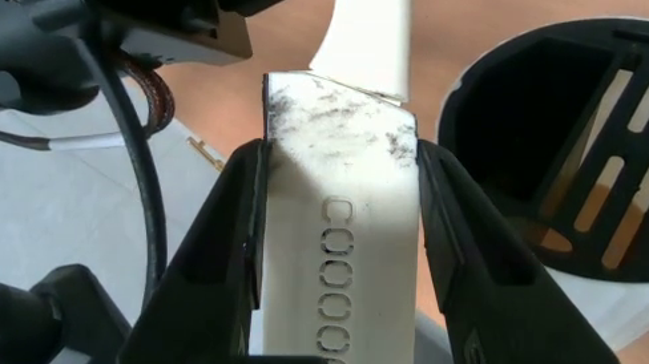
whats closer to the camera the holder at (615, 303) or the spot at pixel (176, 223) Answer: The holder at (615, 303).
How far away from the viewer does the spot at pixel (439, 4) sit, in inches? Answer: 22.5 in.
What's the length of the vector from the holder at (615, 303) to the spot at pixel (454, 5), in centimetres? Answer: 47.4 cm.
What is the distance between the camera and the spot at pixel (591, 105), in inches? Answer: 8.7 in.
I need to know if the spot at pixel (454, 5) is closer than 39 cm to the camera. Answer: No.
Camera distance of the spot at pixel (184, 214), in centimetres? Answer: 132.4 cm.
